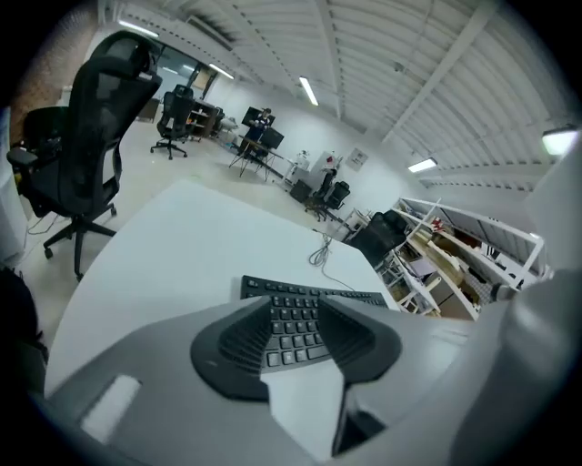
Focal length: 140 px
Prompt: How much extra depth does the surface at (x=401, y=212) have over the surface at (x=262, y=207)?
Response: Approx. 0.73 m

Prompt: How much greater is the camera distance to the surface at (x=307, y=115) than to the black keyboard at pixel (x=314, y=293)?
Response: Approx. 3.36 m

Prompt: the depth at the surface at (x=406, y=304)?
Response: Approx. 0.94 m

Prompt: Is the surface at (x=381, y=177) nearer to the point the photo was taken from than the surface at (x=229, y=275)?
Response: Nope

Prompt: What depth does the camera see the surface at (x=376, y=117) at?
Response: Approx. 2.42 m

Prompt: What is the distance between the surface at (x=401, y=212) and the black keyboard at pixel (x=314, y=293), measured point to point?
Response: Approx. 3.78 m

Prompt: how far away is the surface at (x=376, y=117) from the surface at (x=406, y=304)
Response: Approx. 3.78 m

